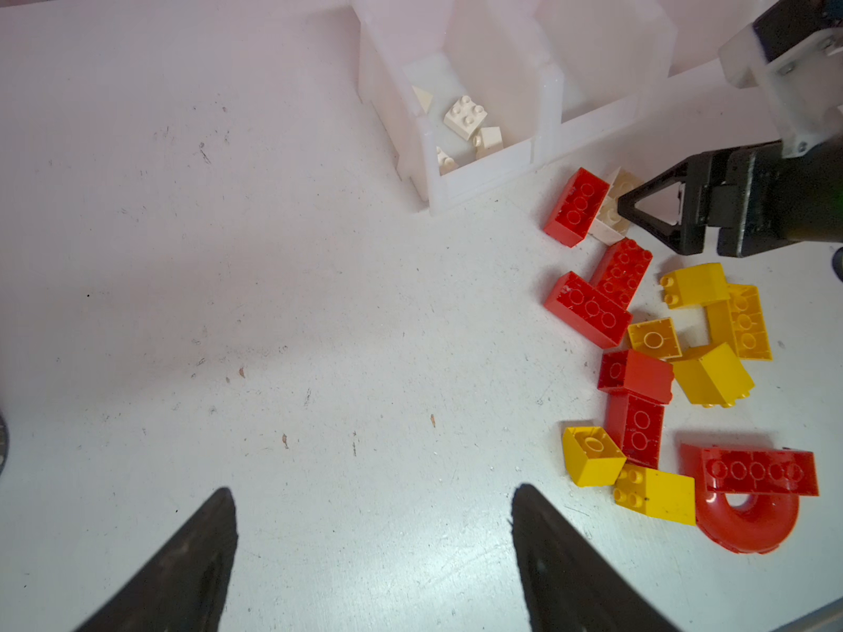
sideways move needed to align with the small cream-white studded plastic brick at pixel (466,115)? [cm] 10.3 centimeters right
Along the approach direction, how far must the gripper still advance to reach the small cream-white studded plastic brick at pixel (466,115)? [cm] approx. 33.8 centimeters
in the cam frame, jaws up or down toward the small cream-white studded plastic brick at pixel (466,115) up
